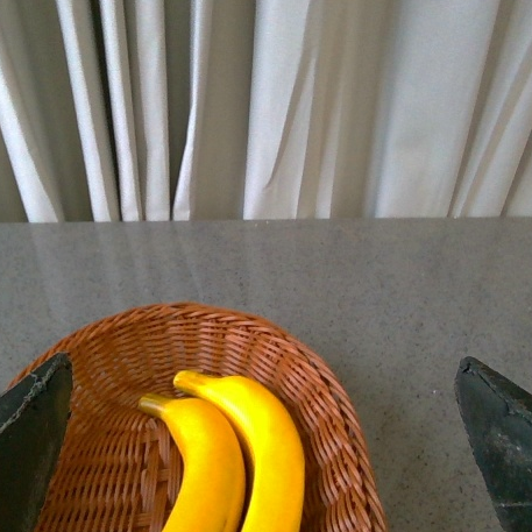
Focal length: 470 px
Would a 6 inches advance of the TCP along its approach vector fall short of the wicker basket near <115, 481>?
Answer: No
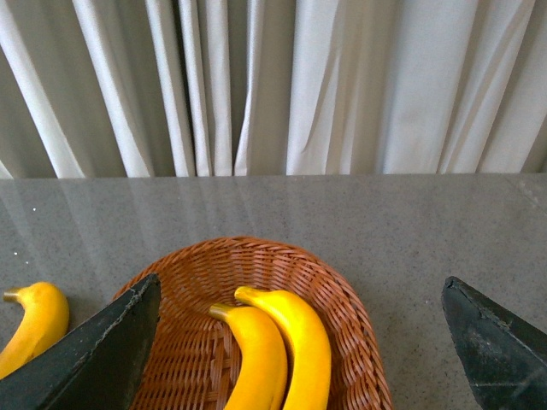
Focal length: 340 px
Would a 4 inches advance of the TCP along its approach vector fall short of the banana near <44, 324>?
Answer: Yes
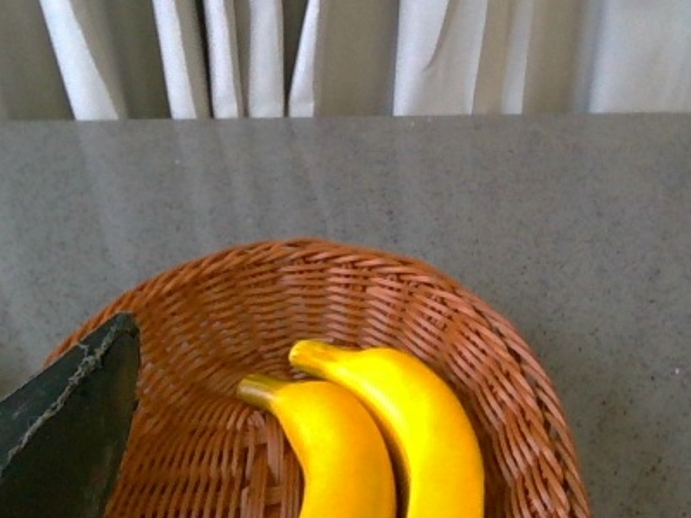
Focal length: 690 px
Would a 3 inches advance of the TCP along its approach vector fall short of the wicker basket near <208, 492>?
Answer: Yes
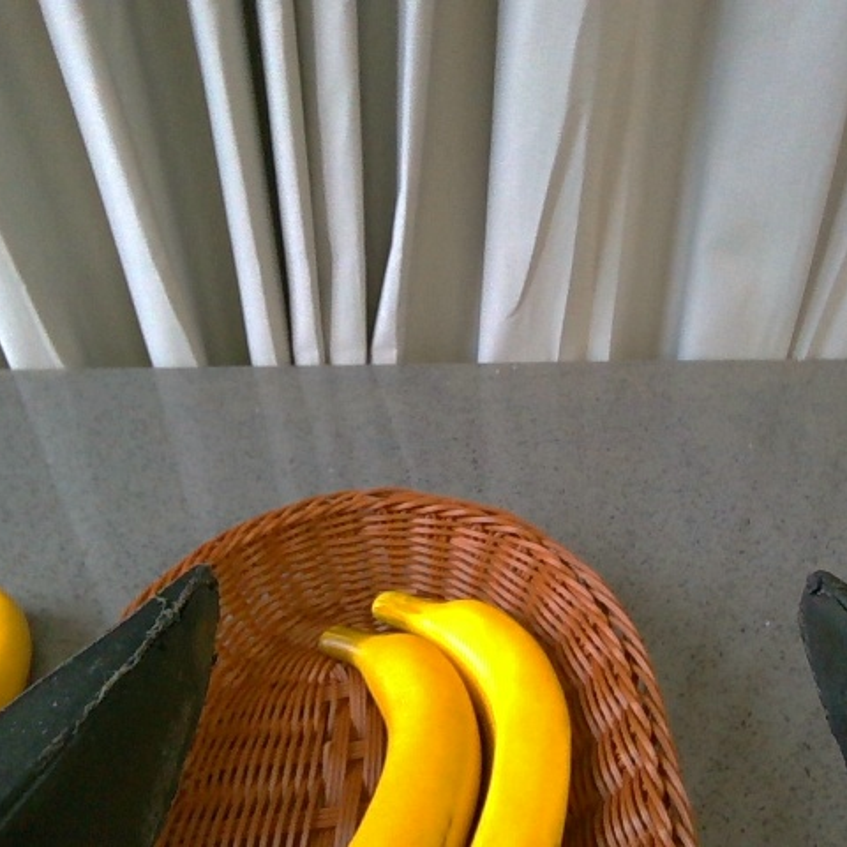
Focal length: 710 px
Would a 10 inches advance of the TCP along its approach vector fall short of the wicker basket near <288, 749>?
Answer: No
